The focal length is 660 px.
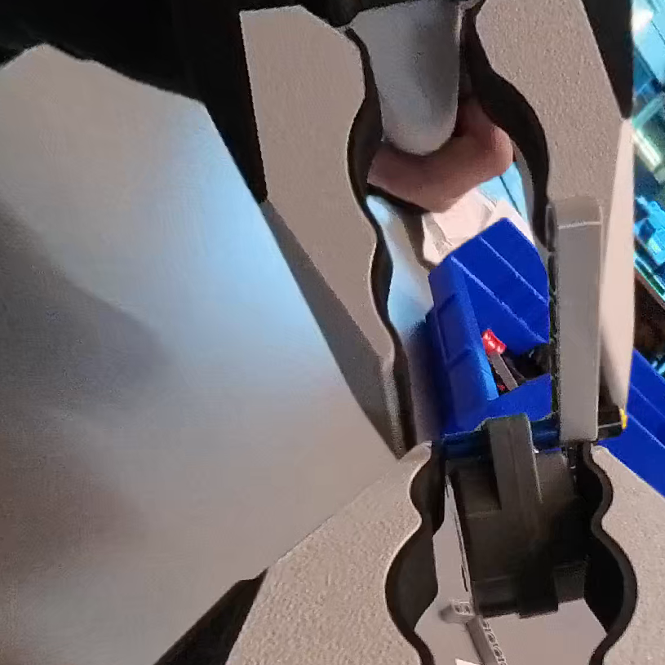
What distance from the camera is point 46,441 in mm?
238

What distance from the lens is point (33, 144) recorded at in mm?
373

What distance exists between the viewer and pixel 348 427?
0.361 m

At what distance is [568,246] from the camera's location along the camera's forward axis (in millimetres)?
112

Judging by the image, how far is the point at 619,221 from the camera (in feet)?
0.481

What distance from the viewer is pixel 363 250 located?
0.154m
